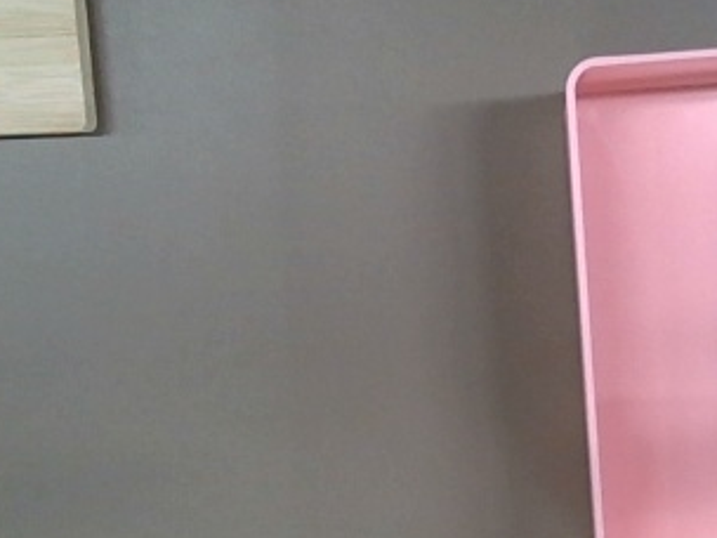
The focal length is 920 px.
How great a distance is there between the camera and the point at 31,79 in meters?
0.55

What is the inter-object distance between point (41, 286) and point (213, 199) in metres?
0.12

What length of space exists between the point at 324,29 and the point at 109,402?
259 millimetres

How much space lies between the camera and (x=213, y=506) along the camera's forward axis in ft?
1.91

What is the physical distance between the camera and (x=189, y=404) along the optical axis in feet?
1.89

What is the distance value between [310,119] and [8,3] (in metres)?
0.17

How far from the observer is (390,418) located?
0.56m

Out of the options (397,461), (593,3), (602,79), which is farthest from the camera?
(397,461)

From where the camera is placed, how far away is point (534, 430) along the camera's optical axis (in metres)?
0.55

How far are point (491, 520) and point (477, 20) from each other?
304mm

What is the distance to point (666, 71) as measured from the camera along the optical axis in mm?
457

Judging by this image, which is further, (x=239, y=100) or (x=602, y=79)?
(x=239, y=100)

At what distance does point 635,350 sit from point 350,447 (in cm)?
18.5

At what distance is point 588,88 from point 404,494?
27.0 cm

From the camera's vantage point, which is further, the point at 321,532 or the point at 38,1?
the point at 321,532

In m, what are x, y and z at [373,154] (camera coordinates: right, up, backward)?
(0.011, 0.067, -0.543)

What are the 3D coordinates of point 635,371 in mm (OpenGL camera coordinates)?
(169, -63, -539)

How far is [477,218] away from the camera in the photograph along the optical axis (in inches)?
21.28

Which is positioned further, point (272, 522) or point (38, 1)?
point (272, 522)

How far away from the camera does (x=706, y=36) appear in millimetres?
511

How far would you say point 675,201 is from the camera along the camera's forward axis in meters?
0.52

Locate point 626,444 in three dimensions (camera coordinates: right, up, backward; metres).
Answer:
(0.166, -0.109, -0.546)

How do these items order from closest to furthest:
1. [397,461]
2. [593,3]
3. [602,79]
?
[602,79]
[593,3]
[397,461]
